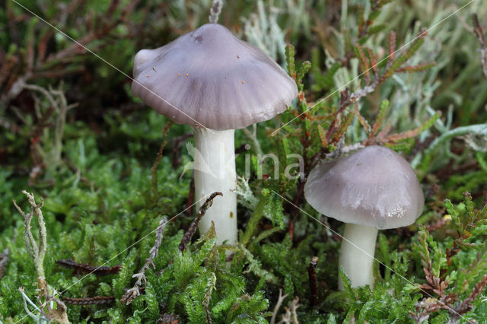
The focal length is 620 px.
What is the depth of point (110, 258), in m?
0.18
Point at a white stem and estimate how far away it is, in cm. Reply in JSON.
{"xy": [215, 180], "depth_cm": 17.3}
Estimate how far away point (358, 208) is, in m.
0.16
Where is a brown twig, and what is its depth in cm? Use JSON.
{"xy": [148, 263], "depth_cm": 16.4}
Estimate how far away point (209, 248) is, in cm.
16.6
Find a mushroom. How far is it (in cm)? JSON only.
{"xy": [212, 104], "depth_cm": 14.9}
